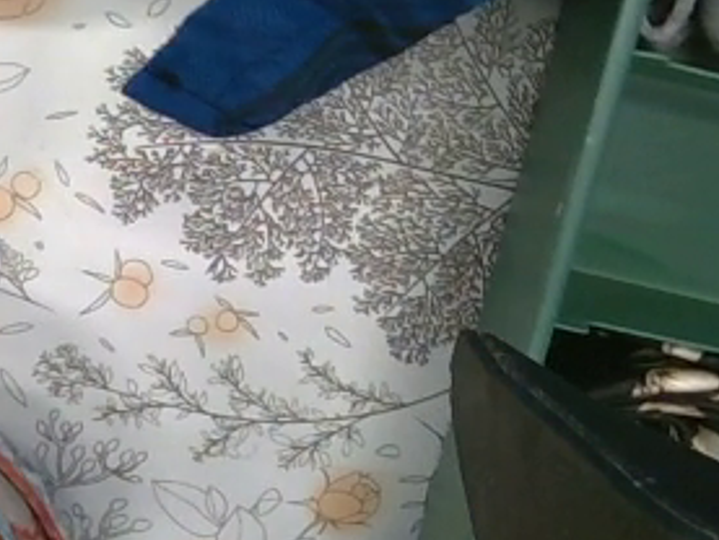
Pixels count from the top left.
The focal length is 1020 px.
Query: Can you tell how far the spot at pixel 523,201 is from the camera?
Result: 27.3 cm
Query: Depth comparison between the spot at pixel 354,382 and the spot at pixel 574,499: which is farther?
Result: The spot at pixel 354,382
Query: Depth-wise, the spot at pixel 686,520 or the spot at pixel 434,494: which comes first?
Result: The spot at pixel 686,520
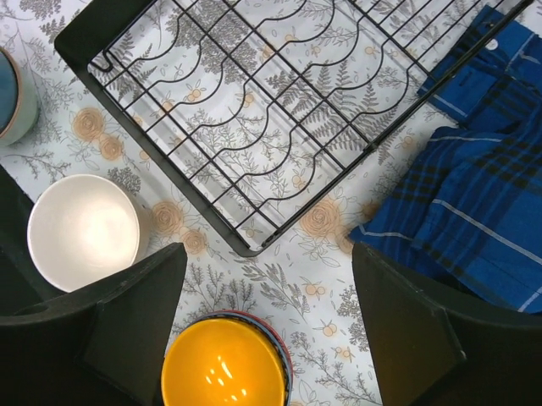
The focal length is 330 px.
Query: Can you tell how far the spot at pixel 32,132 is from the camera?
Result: 39.5 cm
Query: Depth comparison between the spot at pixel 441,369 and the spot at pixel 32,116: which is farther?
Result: The spot at pixel 32,116
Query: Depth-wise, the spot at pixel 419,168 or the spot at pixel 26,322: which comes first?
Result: The spot at pixel 26,322
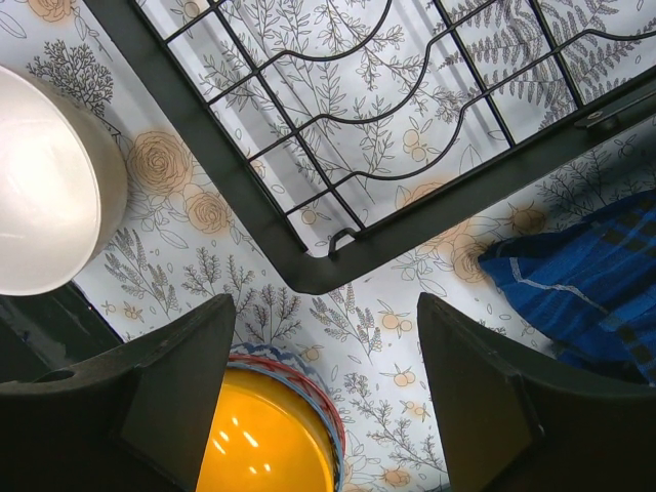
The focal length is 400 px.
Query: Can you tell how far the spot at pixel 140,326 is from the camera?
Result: 28.7 cm
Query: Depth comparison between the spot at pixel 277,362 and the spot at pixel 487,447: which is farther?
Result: The spot at pixel 277,362
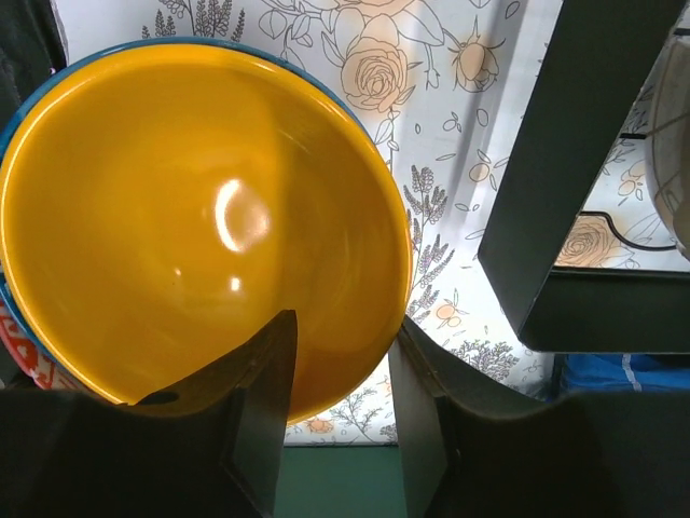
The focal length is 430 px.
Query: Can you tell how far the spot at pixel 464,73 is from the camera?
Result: 16.5 cm
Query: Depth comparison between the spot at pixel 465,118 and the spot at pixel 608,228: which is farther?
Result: The spot at pixel 608,228
